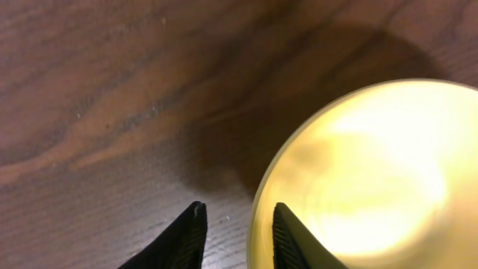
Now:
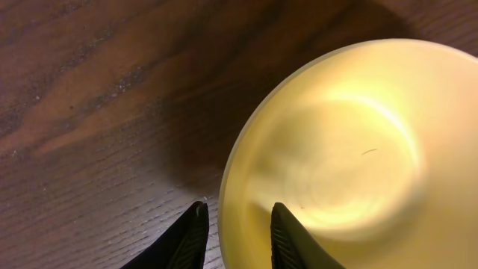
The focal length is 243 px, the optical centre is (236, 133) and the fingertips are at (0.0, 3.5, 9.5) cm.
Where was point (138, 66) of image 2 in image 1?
[170, 90]
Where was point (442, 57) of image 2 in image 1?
[465, 98]
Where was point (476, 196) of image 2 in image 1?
out of view
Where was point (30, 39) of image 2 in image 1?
[76, 62]
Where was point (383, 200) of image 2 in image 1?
[403, 229]
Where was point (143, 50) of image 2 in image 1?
[176, 75]
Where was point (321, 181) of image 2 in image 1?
[343, 206]
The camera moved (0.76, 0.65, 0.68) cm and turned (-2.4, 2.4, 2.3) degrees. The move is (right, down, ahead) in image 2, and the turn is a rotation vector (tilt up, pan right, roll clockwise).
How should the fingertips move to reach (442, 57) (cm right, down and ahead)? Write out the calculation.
Same point in image 1: (465, 98)
Lens distortion: small
Corrected for the turn = (465, 98) rotated by (2.4, -2.4, -2.3) degrees = (446, 80)
Parallax in y = 80 - 57 = 23 px
Pixels from centre = 80 - 133 = -53 px
Depth = (focal length · move down - pixels from centre · move ahead) / parallax = (243 · 0.65 - (-53) · 0.68) / 23 = (157.95 - (-36.04)) / 23 = 193.99 / 23 = 8.4 cm
Right of the camera = (x - centre x) · depth / focal length = (442 - 236) · 8.4 / 243 = 7.1 cm
Down from the camera = (y - centre y) · depth / focal length = (57 - 133) · 8.4 / 243 = -2.6 cm
Offset = (right, down, depth) - fingertips = (7.1, -2.6, 8.4) - (0.0, 3.5, 9.5) = (7.1, -6.1, -1.1) cm
Between the fingers? no
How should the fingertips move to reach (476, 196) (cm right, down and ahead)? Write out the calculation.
Same point in image 1: out of view, so can't triangulate
Estimated depth ≈ 10.0 cm
Right of the camera = (x - centre x) · depth / focal length = (476 - 236) · 10.0 / 243 = 9.9 cm
Down from the camera = (y - centre y) · depth / focal length = (196 - 133) · 10.0 / 243 = 2.6 cm
Offset = (right, down, depth) - fingertips = (9.9, 2.6, 10.0) - (0.0, 3.5, 9.5) = (9.9, -0.9, 0.5) cm
Between the fingers? no
